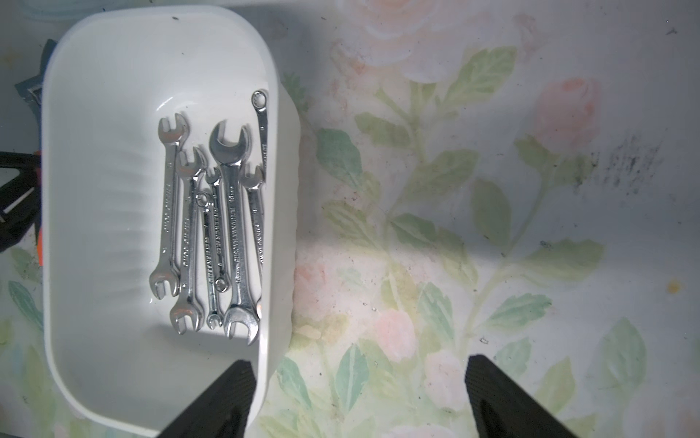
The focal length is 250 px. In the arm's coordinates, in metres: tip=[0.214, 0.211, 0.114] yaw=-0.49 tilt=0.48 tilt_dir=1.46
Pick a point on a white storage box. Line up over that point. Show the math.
White storage box: pixel (98, 212)
Where the gripper would land: (377, 290)
Error right in the image ≈ -0.199 m
Error up in the image ≈ 0.057 m
Image right, in the arm's axes = (cos(yaw), sin(yaw)) = (cos(-0.49), sin(-0.49)) = (0.882, -0.471)
Image up, in the arm's axes = (-sin(yaw), cos(yaw)) = (0.471, 0.882)
Move = error right × image right + error up × image up = -0.199 × (0.882, -0.471) + 0.057 × (0.471, 0.882) = (-0.149, 0.144) m
Target = tip + move = (0.214, 0.211) + (-0.149, 0.144) = (0.065, 0.355) m
Distance to move = √((-0.149)² + 0.144²) = 0.207 m
Lined up before the move (within 0.02 m)? 0.207 ≥ 0.02, so no
